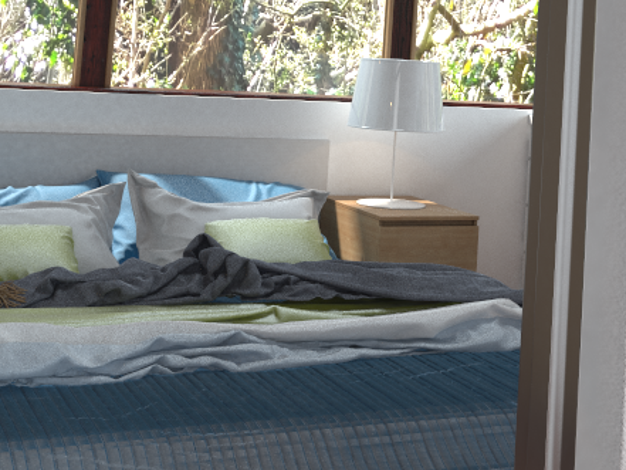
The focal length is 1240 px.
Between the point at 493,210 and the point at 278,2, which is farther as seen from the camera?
the point at 493,210

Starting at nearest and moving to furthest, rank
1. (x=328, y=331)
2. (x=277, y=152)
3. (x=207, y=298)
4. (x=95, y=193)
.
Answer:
(x=328, y=331)
(x=207, y=298)
(x=95, y=193)
(x=277, y=152)

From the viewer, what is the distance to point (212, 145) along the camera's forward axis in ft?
16.8

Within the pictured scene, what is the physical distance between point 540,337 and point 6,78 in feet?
13.5

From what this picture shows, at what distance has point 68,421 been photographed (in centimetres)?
292

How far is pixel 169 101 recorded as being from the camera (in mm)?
5061

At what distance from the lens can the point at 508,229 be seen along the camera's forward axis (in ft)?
18.9

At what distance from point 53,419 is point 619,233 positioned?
2.05 m

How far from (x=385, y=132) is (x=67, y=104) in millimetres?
1369

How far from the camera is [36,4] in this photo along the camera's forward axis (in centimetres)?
494

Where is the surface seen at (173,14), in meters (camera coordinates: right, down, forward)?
(-0.58, -0.90, 5.14)

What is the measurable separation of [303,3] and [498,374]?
2.38m

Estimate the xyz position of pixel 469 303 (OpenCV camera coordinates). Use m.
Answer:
(0.47, 0.20, 3.85)

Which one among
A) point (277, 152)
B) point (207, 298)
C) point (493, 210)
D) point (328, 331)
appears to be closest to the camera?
point (328, 331)

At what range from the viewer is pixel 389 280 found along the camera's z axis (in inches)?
155

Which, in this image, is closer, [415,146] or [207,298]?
[207,298]

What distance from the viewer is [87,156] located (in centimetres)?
494

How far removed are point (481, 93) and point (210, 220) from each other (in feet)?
5.79

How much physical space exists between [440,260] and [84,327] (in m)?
1.84

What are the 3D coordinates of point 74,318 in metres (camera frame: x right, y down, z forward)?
(-0.63, 0.21, 3.52)

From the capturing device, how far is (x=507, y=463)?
3.04 metres

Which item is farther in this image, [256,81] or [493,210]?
[493,210]

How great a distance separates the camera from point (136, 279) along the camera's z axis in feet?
12.5
